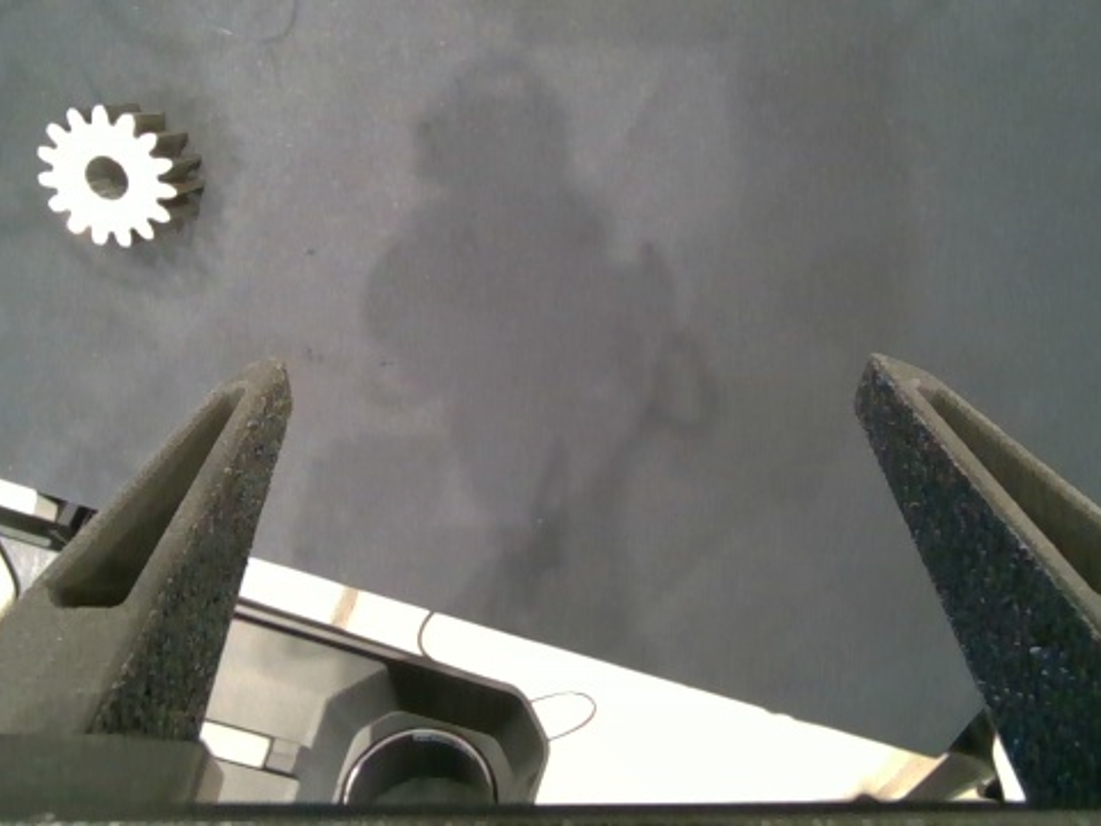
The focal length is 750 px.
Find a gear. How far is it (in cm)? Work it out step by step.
Position in the image: (125, 182)
Opposite edges: (107, 106), (132, 242)
Size in the image = sqrt((132 - 107)**2 + (242 - 106)**2) = 138 px
Physical size ~ 4.8 cm
Distance from the camera = focal length * physical size / size in the image = 750 * 4.8 / 138 = 26.1 cm
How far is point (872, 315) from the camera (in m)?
0.325
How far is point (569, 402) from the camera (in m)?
0.341
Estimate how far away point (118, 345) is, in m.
0.328
